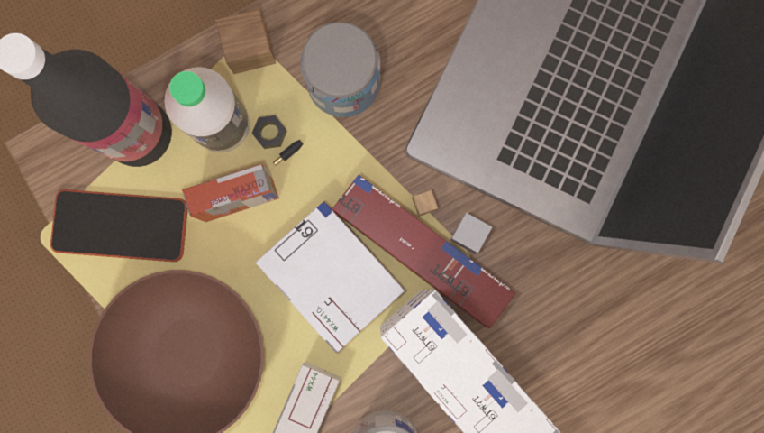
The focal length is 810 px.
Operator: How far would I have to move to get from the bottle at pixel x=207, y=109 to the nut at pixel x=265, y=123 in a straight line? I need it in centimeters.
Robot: The segment joining the bottle at pixel x=207, y=109 and the nut at pixel x=265, y=123 has a length of 13 cm.
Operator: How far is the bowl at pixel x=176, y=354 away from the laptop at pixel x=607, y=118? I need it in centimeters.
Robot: The 3D distance between the bowl at pixel x=176, y=354 and the laptop at pixel x=607, y=118 comes to 53 cm.
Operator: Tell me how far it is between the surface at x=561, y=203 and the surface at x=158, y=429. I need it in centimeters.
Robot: The straight-line distance between the surface at x=561, y=203 and the surface at x=158, y=429 is 49 cm.
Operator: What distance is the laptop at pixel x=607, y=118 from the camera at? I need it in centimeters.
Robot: The z-distance from the camera to the laptop at pixel x=607, y=118 is 88 cm.
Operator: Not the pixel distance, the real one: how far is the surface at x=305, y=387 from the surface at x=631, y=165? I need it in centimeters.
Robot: The estimated distance from the surface at x=631, y=165 to the surface at x=305, y=387 is 42 cm.
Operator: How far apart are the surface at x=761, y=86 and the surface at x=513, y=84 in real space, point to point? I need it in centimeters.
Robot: Measured point to point, the surface at x=761, y=86 and the surface at x=513, y=84 are 26 cm apart.
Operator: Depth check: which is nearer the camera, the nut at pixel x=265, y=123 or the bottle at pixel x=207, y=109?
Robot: Comparing the nut at pixel x=265, y=123 and the bottle at pixel x=207, y=109, the smaller distance from the camera belongs to the bottle.
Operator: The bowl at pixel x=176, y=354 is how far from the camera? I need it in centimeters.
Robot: From the viewpoint of this photo, the bowl at pixel x=176, y=354 is 86 cm away.
